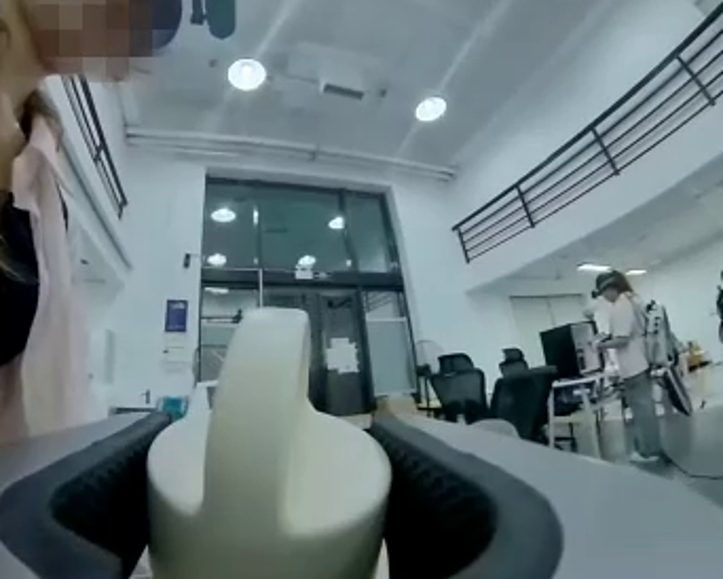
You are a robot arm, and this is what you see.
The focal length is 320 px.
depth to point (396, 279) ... 5.956 m
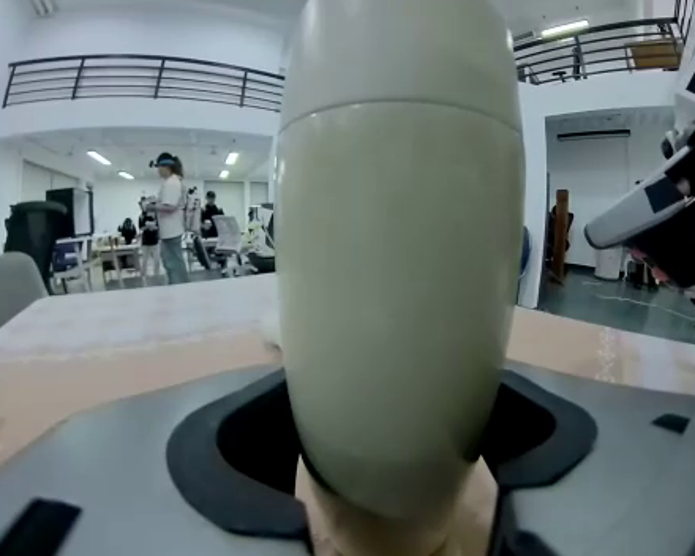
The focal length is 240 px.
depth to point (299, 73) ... 0.057 m
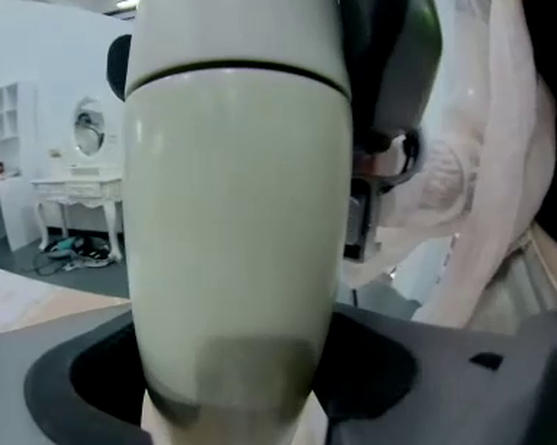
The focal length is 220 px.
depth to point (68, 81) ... 1.327 m
